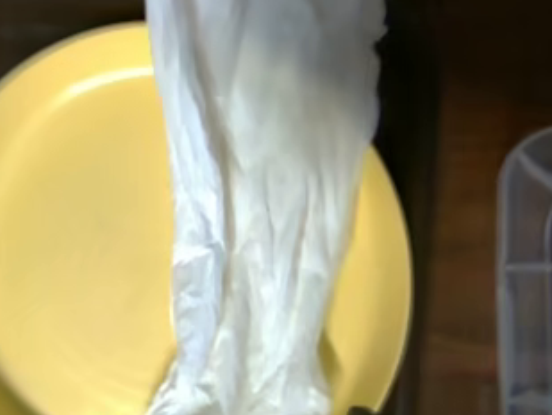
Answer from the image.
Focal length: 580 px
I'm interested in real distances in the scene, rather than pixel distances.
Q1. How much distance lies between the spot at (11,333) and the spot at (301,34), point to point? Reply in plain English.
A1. The vector from the spot at (11,333) to the spot at (301,34) has a length of 0.161 metres.

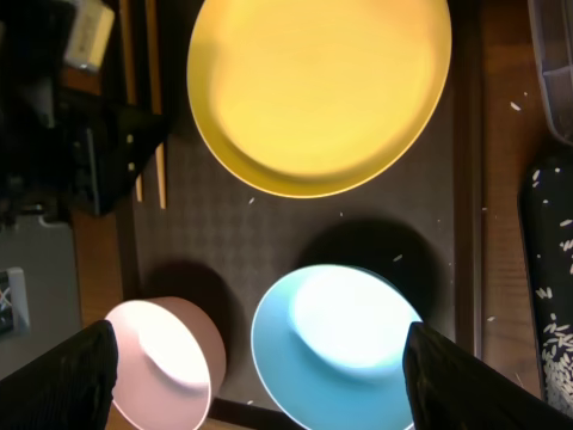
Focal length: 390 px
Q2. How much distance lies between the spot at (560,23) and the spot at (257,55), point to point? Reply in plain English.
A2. The vector from the spot at (560,23) to the spot at (257,55) has a length of 0.187 metres.

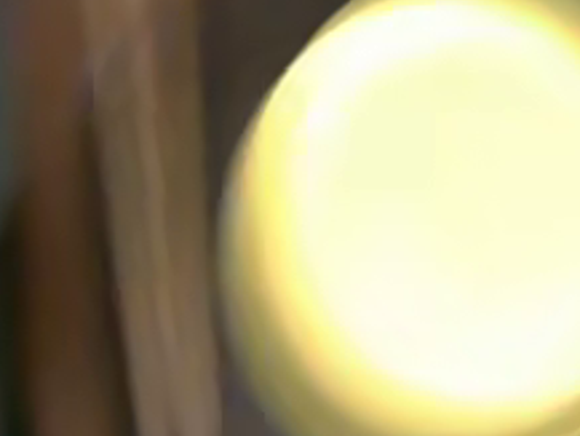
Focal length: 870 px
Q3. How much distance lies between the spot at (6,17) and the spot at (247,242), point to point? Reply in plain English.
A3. The vector from the spot at (6,17) to the spot at (247,242) has a length of 0.201 metres.

